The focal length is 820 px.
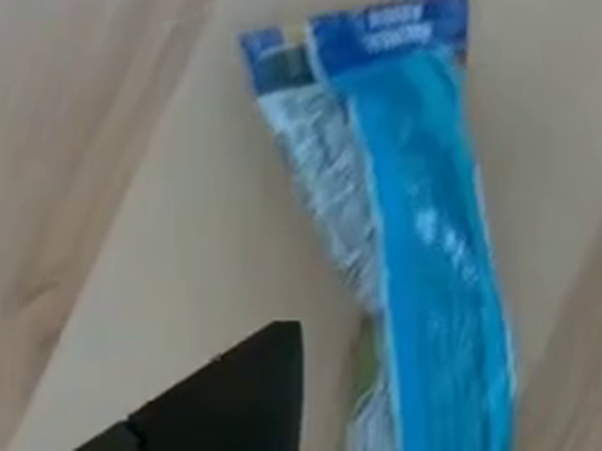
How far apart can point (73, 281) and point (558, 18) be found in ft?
0.351

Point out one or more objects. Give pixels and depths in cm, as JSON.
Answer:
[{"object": "blue bar", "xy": [407, 261], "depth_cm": 13.8}]

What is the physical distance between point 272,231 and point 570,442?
0.270 ft

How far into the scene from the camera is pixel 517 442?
0.577ft

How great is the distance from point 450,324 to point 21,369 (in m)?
0.085

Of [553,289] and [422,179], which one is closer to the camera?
[422,179]

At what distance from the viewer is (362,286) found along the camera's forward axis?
0.141 meters

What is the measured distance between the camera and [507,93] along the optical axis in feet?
0.516

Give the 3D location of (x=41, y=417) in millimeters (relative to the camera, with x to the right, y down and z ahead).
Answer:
(-51, 38, 169)

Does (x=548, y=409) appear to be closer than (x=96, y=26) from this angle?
No

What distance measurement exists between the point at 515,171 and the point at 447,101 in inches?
1.06

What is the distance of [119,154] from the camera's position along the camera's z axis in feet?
0.514

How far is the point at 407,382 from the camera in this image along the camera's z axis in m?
0.141

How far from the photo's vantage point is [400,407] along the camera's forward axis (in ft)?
0.467

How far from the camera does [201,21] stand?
0.497 ft

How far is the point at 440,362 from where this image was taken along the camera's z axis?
0.142 metres

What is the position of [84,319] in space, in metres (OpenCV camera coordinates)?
(-0.042, 0.018, 0.164)
